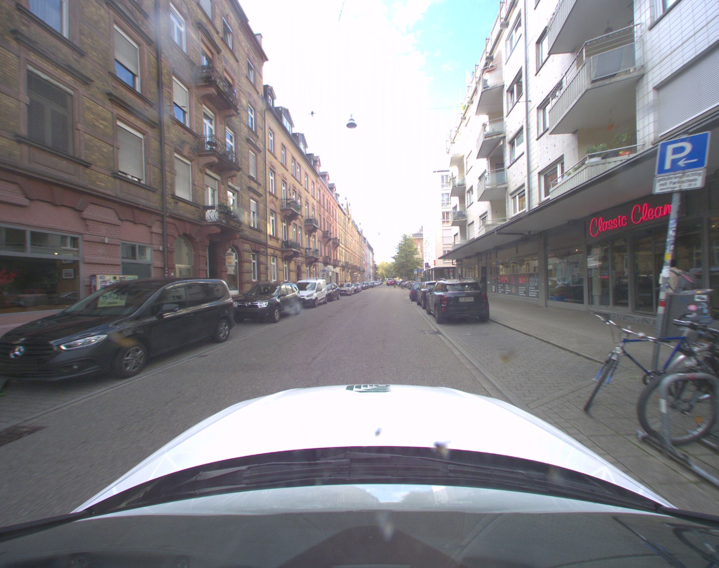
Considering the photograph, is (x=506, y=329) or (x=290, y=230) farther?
(x=290, y=230)

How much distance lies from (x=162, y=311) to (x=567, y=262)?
13725 mm

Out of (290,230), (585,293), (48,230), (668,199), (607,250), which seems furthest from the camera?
(290,230)

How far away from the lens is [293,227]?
87.5 feet

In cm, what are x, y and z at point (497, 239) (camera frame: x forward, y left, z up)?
(1491, -736, 237)

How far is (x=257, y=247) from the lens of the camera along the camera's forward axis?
19.4 metres

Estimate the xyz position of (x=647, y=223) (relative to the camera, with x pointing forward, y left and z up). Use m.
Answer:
(7.04, -7.41, 1.53)

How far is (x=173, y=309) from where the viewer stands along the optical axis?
224 inches

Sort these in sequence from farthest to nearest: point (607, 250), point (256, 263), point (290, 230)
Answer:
point (290, 230), point (256, 263), point (607, 250)

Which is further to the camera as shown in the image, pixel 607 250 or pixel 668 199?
pixel 607 250

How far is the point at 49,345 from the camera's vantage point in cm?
436

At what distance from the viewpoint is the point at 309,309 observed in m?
15.7

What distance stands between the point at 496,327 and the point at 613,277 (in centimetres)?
452

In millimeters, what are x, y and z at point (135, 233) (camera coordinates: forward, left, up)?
(10154, 8647, 1817)

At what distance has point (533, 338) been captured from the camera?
258 inches

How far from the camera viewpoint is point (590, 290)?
9592 mm

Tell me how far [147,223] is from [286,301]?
612cm

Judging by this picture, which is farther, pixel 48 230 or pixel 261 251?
pixel 261 251

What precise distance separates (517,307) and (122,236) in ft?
52.9

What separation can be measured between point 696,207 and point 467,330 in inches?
225

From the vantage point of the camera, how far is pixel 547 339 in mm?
6198

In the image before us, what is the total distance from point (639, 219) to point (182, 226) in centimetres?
1647

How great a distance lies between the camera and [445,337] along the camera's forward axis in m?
7.24
